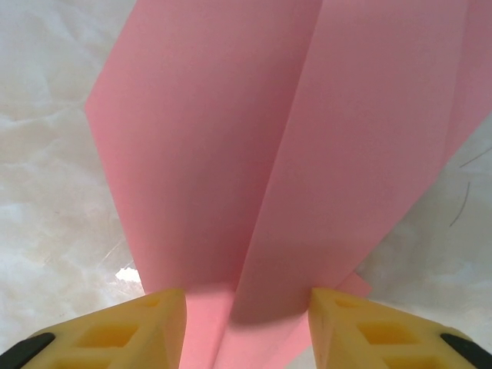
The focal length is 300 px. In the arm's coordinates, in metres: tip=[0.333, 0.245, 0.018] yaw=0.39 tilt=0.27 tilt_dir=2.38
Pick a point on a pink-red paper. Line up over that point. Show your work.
Pink-red paper: at (269, 132)
Spot straight below the gripper: (249, 295)
Error right in the picture ≈ 0.006 m
Error up in the picture ≈ 0.052 m
Picture right, in the arm's axes = (cos(yaw), sin(yaw)) = (cos(0.39), sin(0.39)) = (0.925, 0.380)
Picture up, in the arm's axes = (-sin(yaw), cos(yaw)) = (-0.380, 0.925)
Move = error right × picture right + error up × picture up = 0.006 × (0.925, 0.380) + 0.052 × (-0.380, 0.925) = (-0.014, 0.050) m
Goal = tip + move = (0.333, 0.245) + (-0.014, 0.050) = (0.319, 0.295) m
Distance to move = √((-0.014)² + 0.050²) = 0.052 m
Lined up to begin with (within 0.02 m)? 0.052 ≥ 0.02, so no
